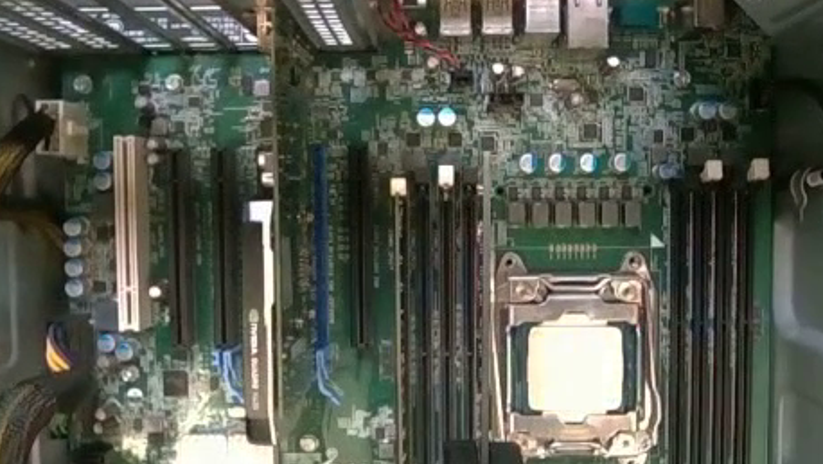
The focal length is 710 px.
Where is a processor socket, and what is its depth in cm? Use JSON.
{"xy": [579, 335], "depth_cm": 31.6}
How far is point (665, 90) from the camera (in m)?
0.318
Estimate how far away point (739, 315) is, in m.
0.318
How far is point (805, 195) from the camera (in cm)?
29.6
